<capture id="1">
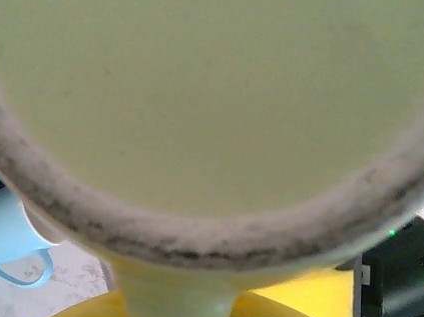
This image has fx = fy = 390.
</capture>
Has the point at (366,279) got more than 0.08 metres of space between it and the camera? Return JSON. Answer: {"estimate": true}
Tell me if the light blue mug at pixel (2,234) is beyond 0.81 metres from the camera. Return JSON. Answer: {"estimate": false}
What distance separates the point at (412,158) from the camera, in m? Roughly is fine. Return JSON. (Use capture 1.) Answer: {"estimate_m": 0.05}
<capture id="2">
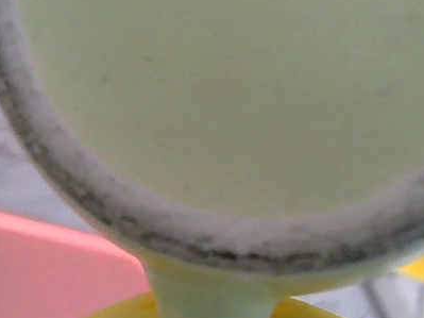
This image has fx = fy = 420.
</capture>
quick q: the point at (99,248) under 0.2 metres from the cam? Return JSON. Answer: {"estimate": false}
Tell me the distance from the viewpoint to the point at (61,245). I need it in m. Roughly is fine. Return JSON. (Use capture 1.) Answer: {"estimate_m": 0.59}
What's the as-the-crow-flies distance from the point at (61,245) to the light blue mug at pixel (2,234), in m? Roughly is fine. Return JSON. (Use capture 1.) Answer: {"estimate_m": 0.22}
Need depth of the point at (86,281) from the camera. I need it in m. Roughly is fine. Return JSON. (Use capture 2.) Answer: {"estimate_m": 0.36}
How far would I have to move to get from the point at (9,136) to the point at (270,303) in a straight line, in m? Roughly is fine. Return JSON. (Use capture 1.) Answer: {"estimate_m": 0.06}
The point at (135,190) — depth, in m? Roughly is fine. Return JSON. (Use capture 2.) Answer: {"estimate_m": 0.05}
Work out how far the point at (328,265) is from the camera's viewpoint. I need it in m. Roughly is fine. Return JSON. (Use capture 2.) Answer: {"estimate_m": 0.04}
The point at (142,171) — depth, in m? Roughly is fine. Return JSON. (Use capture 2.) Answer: {"estimate_m": 0.05}
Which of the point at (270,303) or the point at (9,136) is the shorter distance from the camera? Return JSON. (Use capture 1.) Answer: {"estimate": "point at (9,136)"}
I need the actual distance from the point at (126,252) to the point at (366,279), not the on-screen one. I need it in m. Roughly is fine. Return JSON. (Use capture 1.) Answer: {"estimate_m": 0.16}
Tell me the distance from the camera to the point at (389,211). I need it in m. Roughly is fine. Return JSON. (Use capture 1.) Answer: {"estimate_m": 0.05}
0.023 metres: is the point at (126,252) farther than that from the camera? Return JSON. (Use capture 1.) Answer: {"estimate": true}
